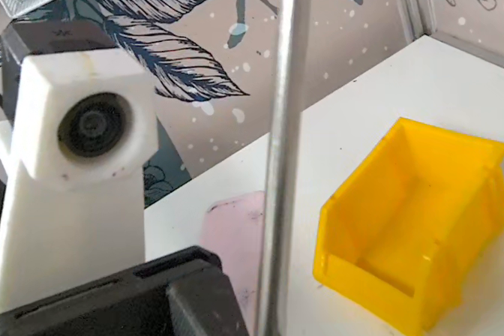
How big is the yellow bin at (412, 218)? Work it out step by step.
True span ≈ 18.3 cm
Opposite edges: (361, 303), (463, 134)
Span in pixels = √((463 - 361)² + (303 - 134)²) = 197 px
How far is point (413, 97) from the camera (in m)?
0.708
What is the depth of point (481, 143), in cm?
48.1
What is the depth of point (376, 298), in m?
0.443
